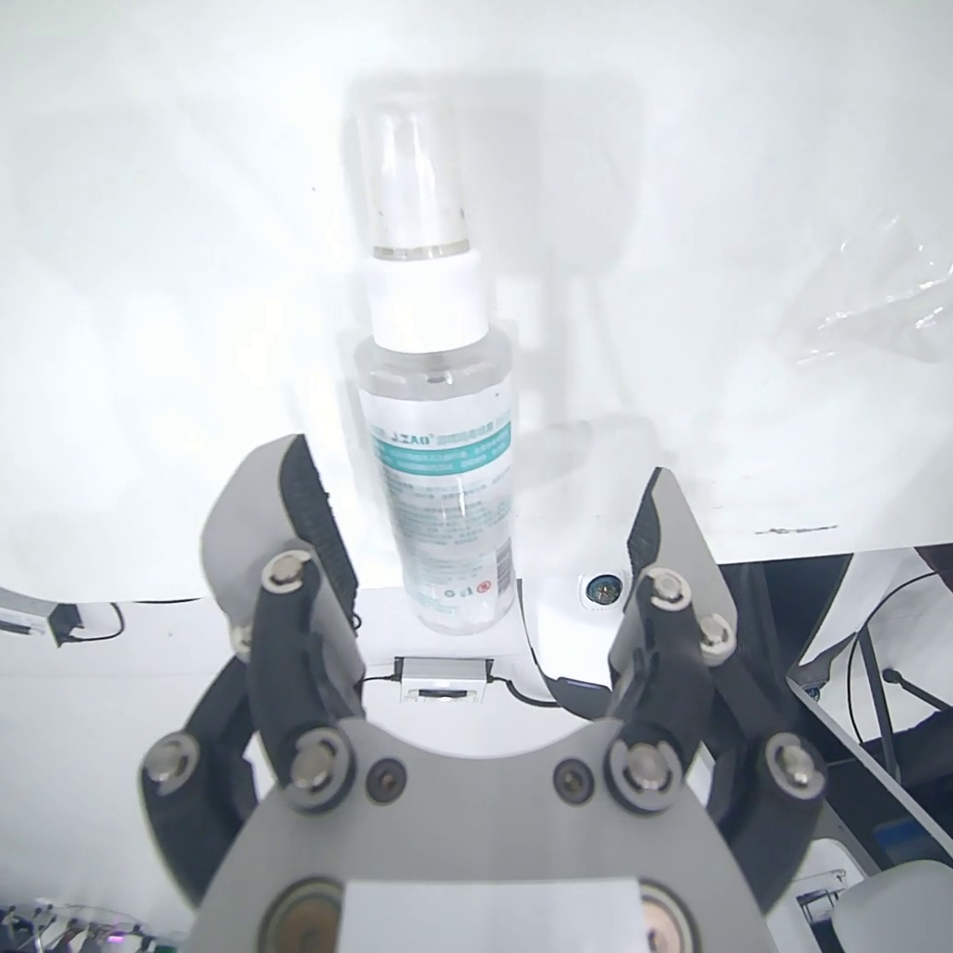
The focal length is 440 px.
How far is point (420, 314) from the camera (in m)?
0.09
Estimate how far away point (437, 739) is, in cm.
144.0
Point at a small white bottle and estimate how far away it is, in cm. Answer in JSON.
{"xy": [433, 368], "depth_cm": 9.9}
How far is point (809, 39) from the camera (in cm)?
9.0
